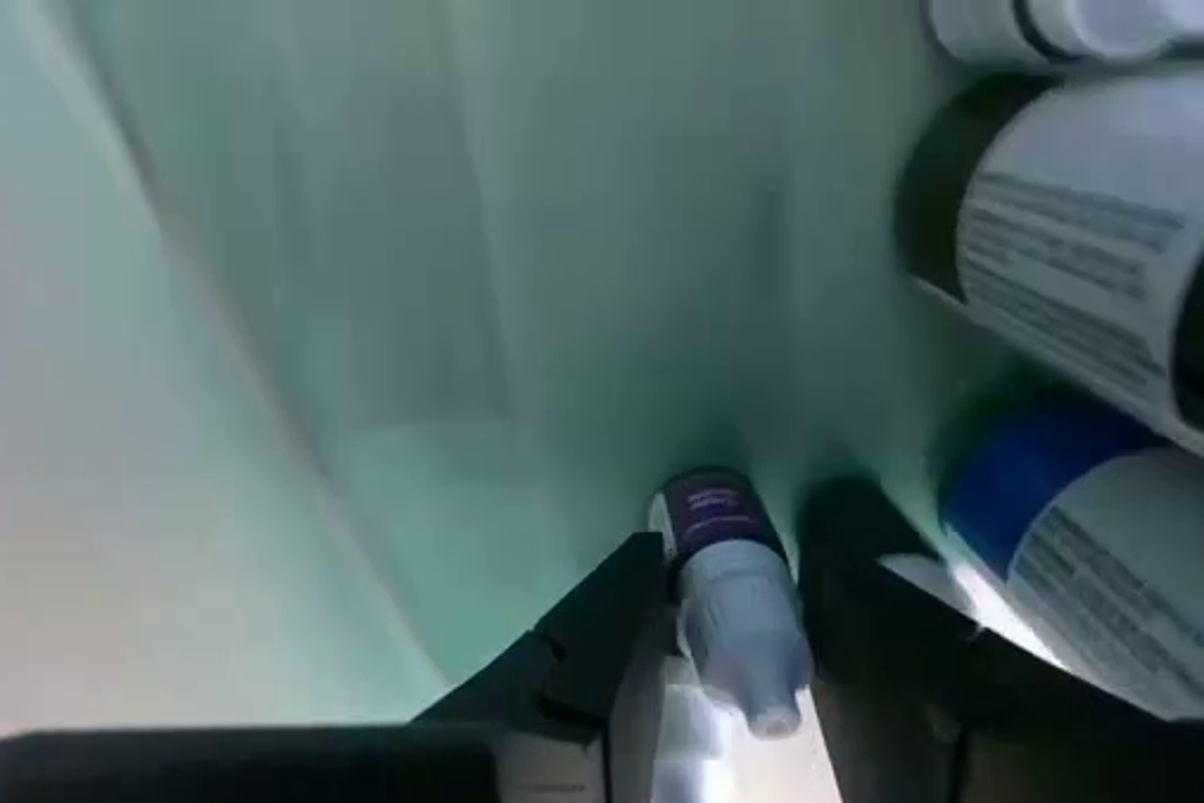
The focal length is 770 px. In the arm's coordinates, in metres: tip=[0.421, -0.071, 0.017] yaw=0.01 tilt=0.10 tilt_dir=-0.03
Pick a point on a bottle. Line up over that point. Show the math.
Bottle: pixel (744, 649)
Where the gripper would land: (740, 562)
Offset right in the picture ≈ -0.004 m
Offset up in the picture ≈ 0.001 m
Picture right, in the arm's axes = (cos(yaw), sin(yaw)) = (cos(0.01), sin(0.01)) = (1.000, 0.010)
Picture up, in the arm's axes = (-sin(yaw), cos(yaw)) = (-0.010, 1.000)
Move = offset right * picture right + offset up * picture up = -0.004 * (1.000, 0.010) + 0.001 * (-0.010, 1.000) = (-0.004, 0.001) m
Goal = tip + move = (0.421, -0.071) + (-0.004, 0.001) = (0.417, -0.070) m
Length of the move = sqrt((-0.004)^2 + 0.001^2) = 0.004 m
Lined up to begin with (within 0.02 m)? 0.004 < 0.02, so yes
